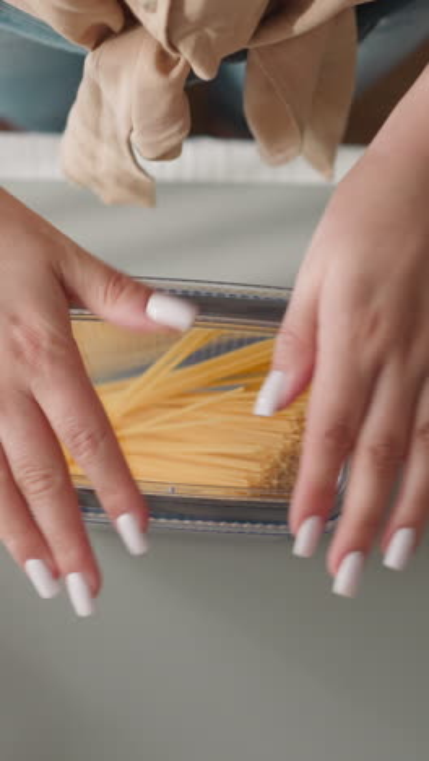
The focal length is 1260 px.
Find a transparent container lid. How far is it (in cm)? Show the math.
Pixel: (186, 454)
Edge pixels: (163, 282), (231, 529)
Size in pixels = √((231 - 163)² + (529 - 282)²) = 256 px
Real size ≈ 11.2 cm
Depth = focal length × real size / size in pixels = 1260 × 11.2 / 256 = 55.1 cm
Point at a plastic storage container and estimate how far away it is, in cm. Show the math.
Pixel: (140, 356)
Edge pixels: (173, 282), (208, 529)
Size in pixels = √((208 - 173)² + (529 - 282)²) = 249 px
Real size ≈ 11.0 cm
Depth = focal length × real size / size in pixels = 1260 × 11.0 / 249 = 55.7 cm
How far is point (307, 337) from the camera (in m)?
0.410
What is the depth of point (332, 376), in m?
0.403
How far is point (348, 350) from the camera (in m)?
0.402
